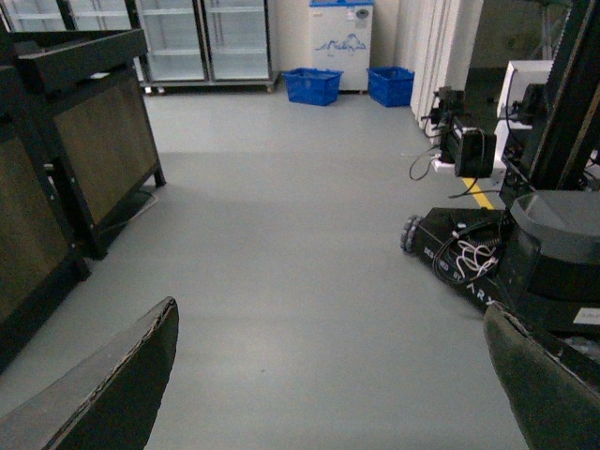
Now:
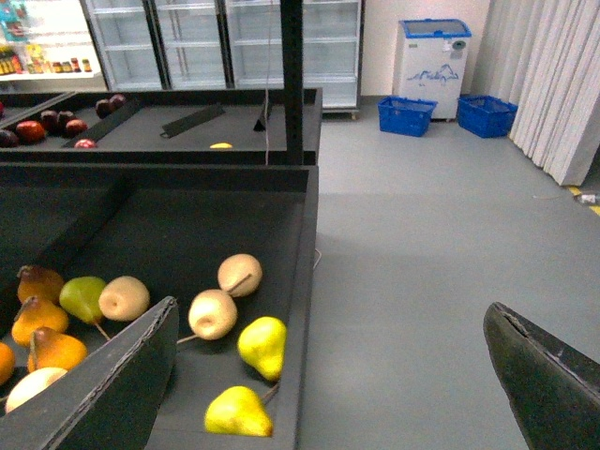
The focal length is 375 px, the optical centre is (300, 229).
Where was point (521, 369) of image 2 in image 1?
on the gripper
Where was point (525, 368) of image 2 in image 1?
on the gripper
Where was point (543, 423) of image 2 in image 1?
on the gripper
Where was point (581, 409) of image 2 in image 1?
on the gripper
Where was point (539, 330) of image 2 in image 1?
on the gripper
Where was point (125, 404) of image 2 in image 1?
on the gripper
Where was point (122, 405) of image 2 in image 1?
on the gripper
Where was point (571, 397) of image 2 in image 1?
on the gripper
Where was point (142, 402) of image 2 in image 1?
on the gripper
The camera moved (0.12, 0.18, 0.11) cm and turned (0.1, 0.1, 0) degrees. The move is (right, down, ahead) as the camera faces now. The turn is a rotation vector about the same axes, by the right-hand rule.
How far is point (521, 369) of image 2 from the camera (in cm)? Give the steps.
Same point in image 1: it moves with the camera, so can't triangulate
Estimated depth ≈ 8.4 cm
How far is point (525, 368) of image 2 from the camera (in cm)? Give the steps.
Same point in image 1: it moves with the camera, so can't triangulate
Estimated depth ≈ 8.3 cm
